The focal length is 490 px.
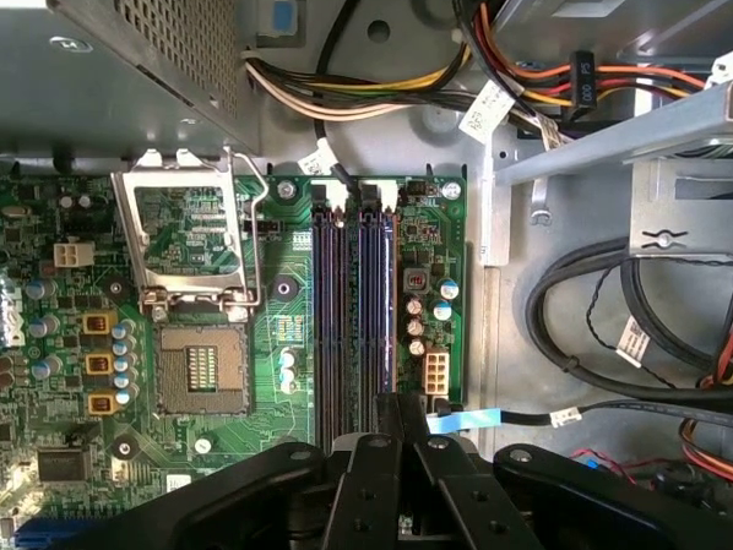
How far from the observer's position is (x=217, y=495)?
92 millimetres

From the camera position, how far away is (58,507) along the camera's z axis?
22.3 centimetres

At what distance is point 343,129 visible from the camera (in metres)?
0.219

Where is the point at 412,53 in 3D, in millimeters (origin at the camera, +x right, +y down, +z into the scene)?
(21, -99, 217)

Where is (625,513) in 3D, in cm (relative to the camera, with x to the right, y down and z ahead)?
(4.7, 4.4, 8.7)

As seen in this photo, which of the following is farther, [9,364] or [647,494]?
[9,364]

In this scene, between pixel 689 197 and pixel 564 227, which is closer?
pixel 689 197

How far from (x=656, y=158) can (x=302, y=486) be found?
16.2 cm

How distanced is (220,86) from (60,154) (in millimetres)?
103

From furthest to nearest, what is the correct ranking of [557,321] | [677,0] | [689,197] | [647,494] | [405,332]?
[557,321], [405,332], [689,197], [677,0], [647,494]

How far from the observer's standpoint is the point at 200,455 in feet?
0.733

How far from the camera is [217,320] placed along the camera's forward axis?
8.50 inches

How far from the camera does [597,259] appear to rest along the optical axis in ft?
0.720

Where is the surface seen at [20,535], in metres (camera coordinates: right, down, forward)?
(-0.158, 0.119, 0.216)

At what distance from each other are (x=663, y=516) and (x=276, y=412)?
6.61 inches

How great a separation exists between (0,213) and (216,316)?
0.339ft

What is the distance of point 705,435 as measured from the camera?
23.7 centimetres

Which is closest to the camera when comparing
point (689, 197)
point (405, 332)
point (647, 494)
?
point (647, 494)

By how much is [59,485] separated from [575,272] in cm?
25.9

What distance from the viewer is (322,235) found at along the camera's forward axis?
0.208m

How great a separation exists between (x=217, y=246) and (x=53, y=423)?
0.113m

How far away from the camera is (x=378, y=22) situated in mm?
216

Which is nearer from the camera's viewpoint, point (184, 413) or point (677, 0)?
point (677, 0)
